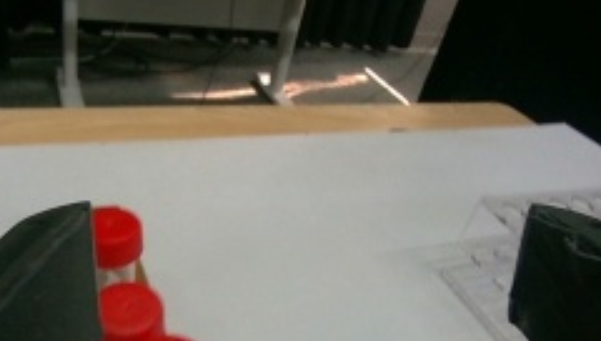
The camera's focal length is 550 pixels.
more distant: the spot at (537, 18) or the spot at (384, 53)	The spot at (384, 53)
greater camera distance (the spot at (529, 31), the spot at (324, 48))	The spot at (324, 48)
the spot at (574, 43) vs the spot at (76, 179) closest	The spot at (76, 179)
